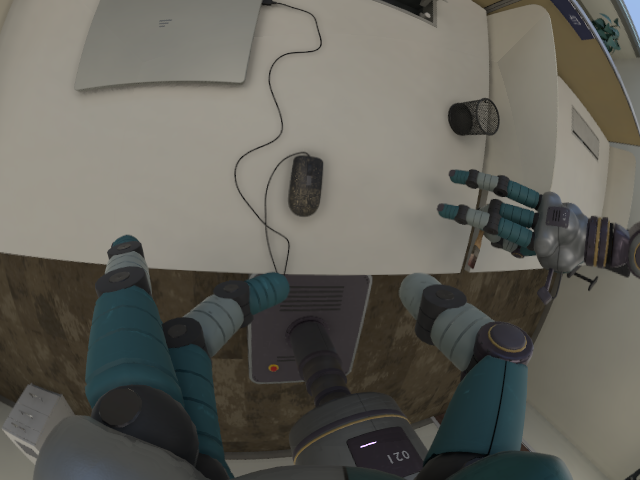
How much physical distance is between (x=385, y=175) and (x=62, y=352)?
2.193 metres

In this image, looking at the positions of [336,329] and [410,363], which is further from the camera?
[410,363]

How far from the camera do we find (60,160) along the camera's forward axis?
32.5cm

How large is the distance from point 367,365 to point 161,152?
5.793 ft

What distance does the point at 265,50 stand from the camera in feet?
1.260

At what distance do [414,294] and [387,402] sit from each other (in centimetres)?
59.9

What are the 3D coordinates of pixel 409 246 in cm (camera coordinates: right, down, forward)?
(20.5, 1.5, 57.8)

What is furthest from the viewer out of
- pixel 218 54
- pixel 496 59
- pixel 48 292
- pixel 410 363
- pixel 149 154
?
pixel 410 363

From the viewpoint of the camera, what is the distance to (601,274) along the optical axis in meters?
1.636

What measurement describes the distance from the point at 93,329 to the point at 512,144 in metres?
0.733

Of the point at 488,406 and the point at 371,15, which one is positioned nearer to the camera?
the point at 488,406

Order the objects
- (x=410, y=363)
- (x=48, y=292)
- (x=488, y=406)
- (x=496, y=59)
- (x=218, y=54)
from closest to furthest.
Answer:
(x=488, y=406), (x=218, y=54), (x=496, y=59), (x=48, y=292), (x=410, y=363)

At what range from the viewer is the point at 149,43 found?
30.5 cm

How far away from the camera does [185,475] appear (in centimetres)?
3.2

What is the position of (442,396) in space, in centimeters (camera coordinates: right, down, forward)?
(125.5, 160.3, 215.8)

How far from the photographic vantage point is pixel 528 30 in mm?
349

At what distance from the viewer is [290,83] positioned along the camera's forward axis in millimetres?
415

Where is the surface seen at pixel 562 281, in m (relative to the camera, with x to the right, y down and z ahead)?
(2.878, 0.493, 2.149)

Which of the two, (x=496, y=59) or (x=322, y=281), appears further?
(x=322, y=281)

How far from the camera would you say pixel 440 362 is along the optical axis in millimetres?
1928

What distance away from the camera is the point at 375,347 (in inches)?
64.74

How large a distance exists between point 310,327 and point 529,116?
1045 mm

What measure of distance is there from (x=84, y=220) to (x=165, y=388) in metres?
0.541
